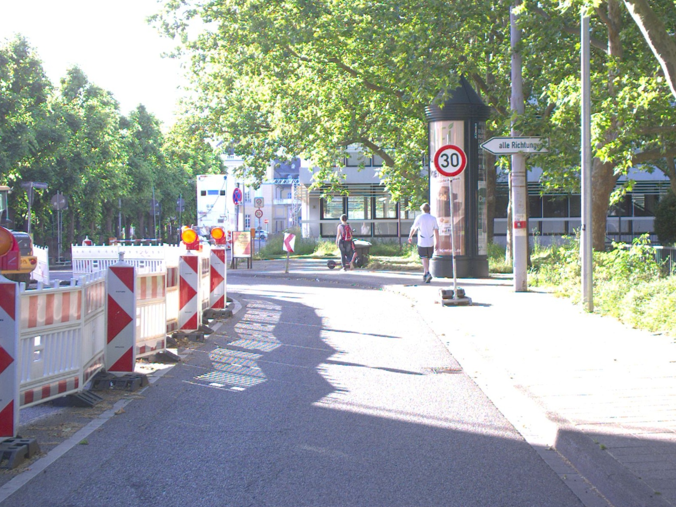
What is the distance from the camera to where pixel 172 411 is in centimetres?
1245

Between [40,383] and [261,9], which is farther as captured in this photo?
[261,9]

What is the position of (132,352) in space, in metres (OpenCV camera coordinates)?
(-1.98, 0.95, 13.99)

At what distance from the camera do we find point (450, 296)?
29144 mm

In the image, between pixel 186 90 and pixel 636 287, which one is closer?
pixel 636 287

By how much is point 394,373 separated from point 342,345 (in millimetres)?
3482

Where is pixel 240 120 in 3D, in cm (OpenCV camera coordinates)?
(-373, -507, 5581)

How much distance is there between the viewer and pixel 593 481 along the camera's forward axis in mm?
9175

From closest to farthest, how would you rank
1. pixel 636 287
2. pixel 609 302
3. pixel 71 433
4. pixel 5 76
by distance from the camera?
pixel 71 433 < pixel 636 287 < pixel 609 302 < pixel 5 76

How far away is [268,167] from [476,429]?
5328cm

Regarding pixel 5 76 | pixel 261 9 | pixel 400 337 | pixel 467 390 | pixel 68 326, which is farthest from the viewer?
pixel 5 76

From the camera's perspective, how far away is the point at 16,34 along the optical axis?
187 feet

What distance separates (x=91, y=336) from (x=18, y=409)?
3.17 metres

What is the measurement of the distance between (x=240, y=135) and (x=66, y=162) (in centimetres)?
824

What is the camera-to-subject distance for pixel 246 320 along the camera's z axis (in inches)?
945

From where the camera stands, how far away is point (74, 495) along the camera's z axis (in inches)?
337

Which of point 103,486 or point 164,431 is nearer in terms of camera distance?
point 103,486

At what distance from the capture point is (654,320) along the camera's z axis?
19.1 metres

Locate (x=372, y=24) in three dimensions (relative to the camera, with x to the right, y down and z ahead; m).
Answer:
(0.89, -5.92, 37.84)

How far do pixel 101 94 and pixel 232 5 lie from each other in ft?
130

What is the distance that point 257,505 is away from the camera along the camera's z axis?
8199 mm

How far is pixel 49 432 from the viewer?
10994 mm

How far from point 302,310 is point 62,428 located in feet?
50.0
